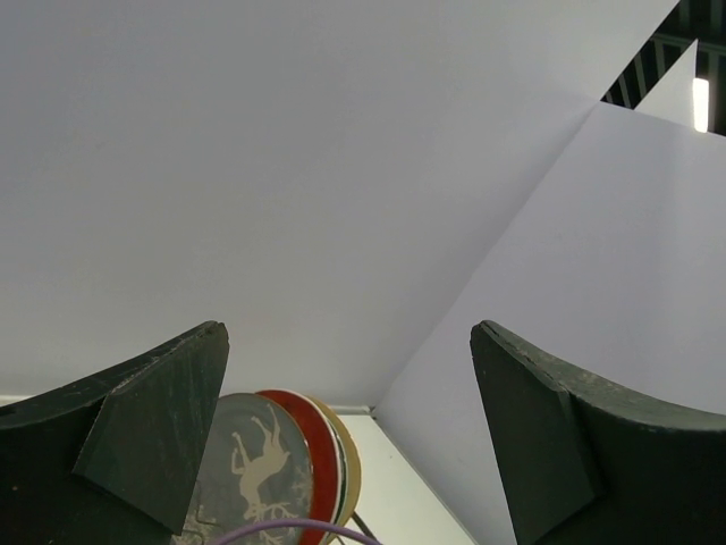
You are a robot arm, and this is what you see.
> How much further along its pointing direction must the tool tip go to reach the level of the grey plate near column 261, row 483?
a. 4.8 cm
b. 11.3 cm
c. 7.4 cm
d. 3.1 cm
a. 4.8 cm
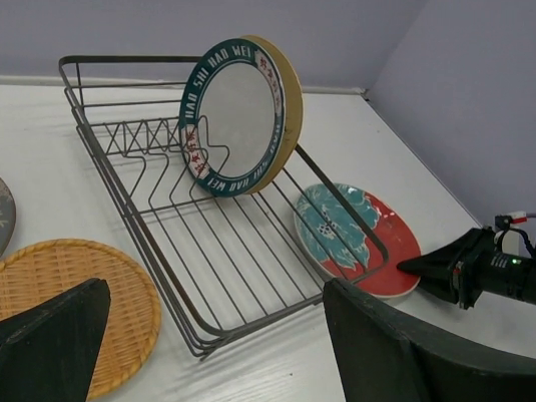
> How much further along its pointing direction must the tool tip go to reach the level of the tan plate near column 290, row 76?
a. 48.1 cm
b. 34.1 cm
b. 34.1 cm
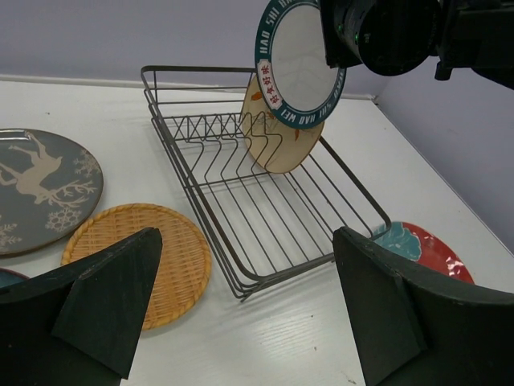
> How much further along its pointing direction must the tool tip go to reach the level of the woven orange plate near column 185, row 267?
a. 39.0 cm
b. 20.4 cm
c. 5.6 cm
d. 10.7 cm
d. 10.7 cm
